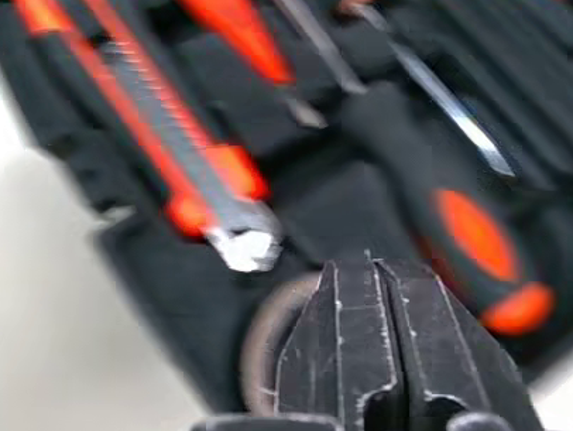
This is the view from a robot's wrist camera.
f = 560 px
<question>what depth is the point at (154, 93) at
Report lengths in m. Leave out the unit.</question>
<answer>0.192</answer>
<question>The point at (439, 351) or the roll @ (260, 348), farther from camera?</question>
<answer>roll @ (260, 348)</answer>
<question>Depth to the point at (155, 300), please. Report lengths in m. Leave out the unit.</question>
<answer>0.163</answer>
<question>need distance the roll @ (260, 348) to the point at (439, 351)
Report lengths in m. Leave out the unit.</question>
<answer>0.093</answer>
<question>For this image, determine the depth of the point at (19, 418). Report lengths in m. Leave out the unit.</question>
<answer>0.176</answer>
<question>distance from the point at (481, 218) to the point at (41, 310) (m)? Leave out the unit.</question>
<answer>0.145</answer>
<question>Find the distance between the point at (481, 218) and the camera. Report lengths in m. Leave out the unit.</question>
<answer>0.165</answer>
